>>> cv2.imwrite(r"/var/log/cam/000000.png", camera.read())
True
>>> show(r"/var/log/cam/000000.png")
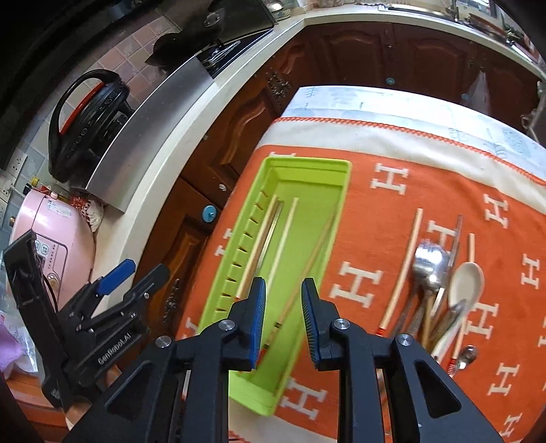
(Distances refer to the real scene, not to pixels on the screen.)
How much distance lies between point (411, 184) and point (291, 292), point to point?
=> 210 mm
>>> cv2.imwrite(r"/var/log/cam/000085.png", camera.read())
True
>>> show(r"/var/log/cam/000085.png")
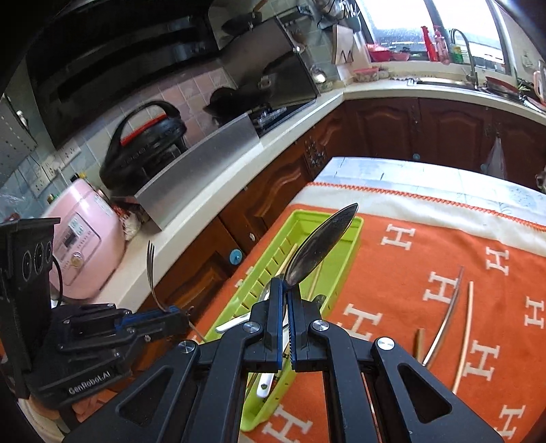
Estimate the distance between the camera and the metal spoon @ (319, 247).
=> Estimated at 116 mm.
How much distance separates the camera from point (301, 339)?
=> It's 74 mm away.
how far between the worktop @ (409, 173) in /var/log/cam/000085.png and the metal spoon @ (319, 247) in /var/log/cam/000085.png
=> ~395 mm
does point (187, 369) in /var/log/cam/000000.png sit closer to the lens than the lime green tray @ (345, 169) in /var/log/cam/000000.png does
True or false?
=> True
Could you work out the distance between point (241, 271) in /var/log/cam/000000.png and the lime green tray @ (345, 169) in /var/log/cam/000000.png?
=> Roughly 182 mm in a straight line.
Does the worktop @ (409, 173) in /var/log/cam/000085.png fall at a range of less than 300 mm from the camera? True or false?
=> False
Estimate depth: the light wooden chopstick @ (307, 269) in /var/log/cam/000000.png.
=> Close to 244 mm.
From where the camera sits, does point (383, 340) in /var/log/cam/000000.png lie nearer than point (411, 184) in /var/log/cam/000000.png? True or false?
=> True
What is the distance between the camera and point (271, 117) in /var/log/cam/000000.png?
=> Approximately 546 mm.
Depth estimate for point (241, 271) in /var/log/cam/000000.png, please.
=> Estimated at 264 mm.
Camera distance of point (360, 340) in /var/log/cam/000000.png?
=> Depth: 69 mm.
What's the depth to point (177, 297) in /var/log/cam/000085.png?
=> Looks like 382 mm.
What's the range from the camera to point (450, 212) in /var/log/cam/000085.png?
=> Somewhere near 267 mm.
